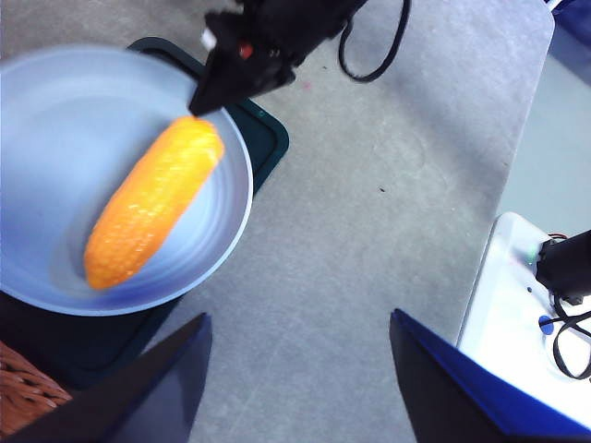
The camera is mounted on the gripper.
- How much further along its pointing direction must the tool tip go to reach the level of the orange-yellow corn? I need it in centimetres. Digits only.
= 16.4
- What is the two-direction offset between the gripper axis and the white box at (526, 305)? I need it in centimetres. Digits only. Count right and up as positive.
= [23.1, -16.3]
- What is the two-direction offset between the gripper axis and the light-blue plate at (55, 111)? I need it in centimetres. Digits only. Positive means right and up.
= [-19.1, 3.7]
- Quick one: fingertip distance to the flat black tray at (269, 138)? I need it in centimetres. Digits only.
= 29.5
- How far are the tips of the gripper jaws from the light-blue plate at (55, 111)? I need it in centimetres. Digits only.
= 30.0
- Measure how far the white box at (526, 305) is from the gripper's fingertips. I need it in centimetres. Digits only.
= 39.4
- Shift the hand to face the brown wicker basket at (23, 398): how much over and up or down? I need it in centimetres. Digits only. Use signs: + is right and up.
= [-14.4, -9.0]
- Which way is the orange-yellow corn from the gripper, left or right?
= left
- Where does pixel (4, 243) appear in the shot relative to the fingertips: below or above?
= above
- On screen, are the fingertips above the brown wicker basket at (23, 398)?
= yes
